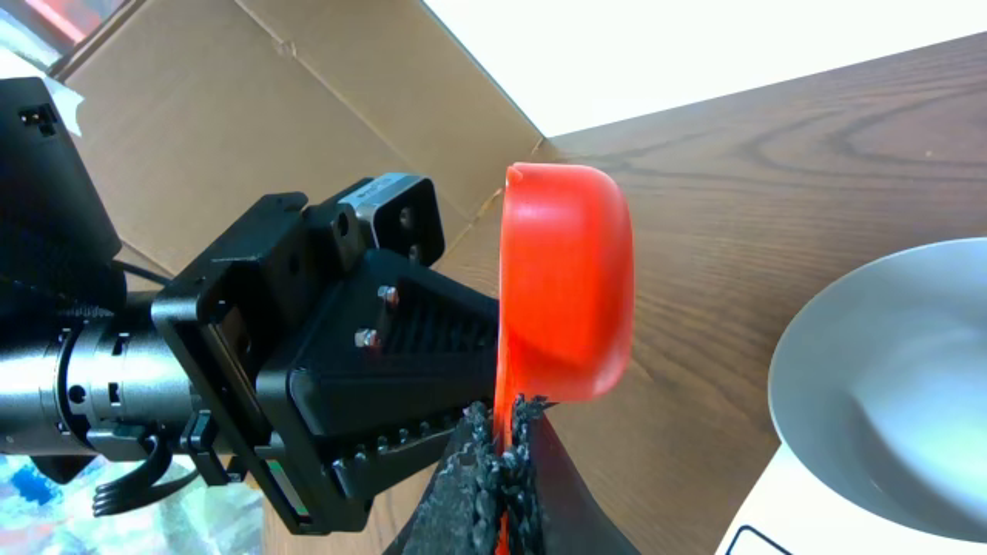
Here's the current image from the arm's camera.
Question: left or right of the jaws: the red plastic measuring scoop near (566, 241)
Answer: Right

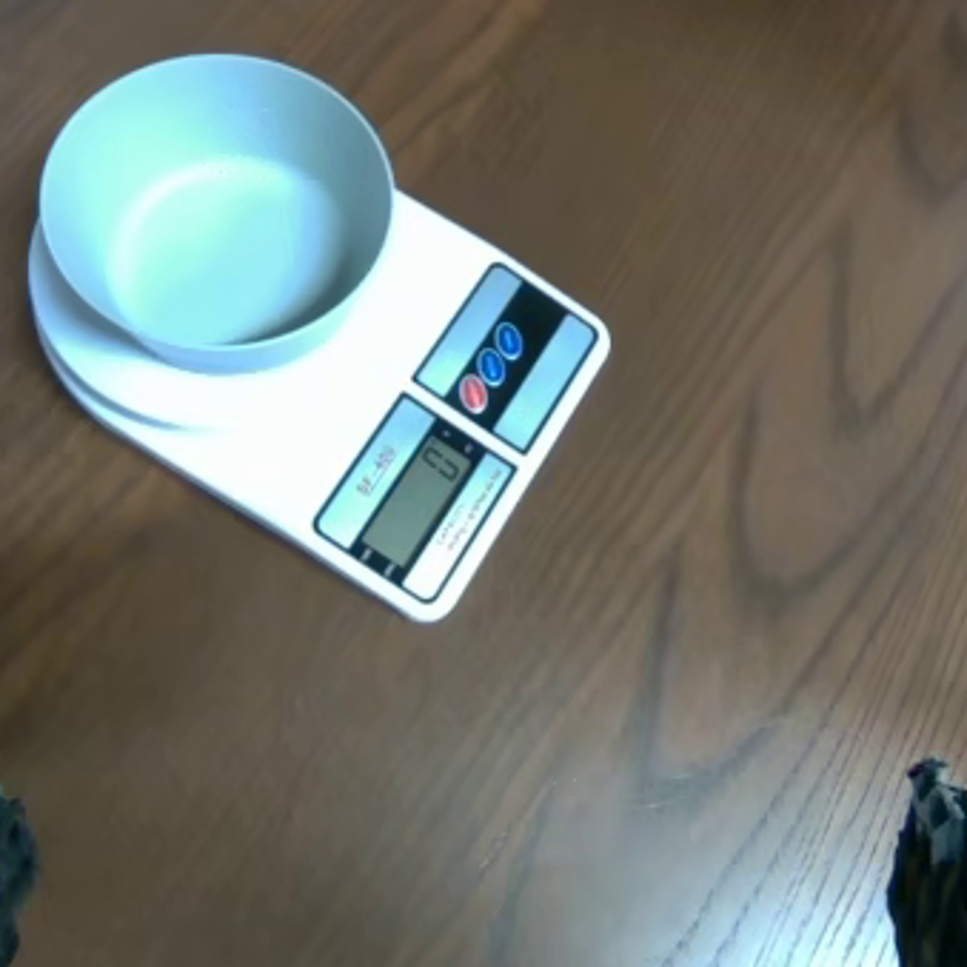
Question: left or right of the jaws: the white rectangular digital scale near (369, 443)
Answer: Left

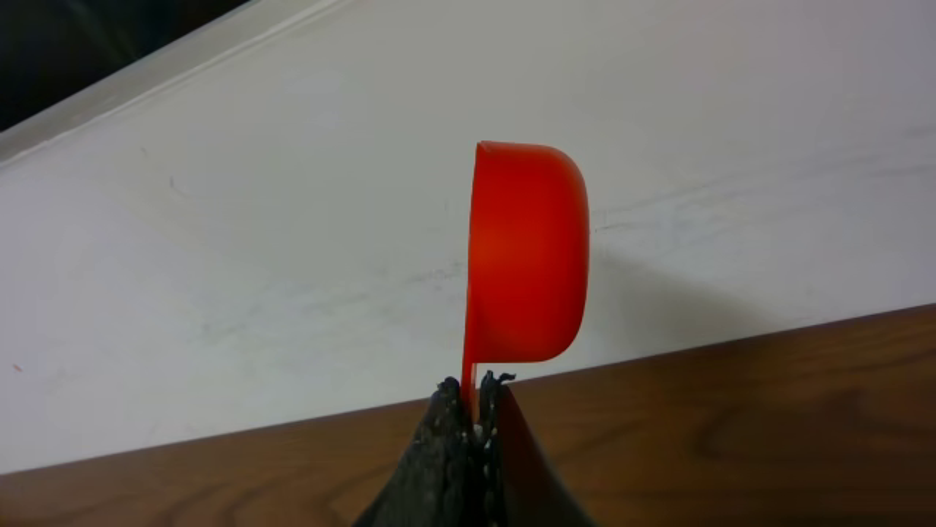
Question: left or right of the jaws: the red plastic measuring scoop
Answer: Right

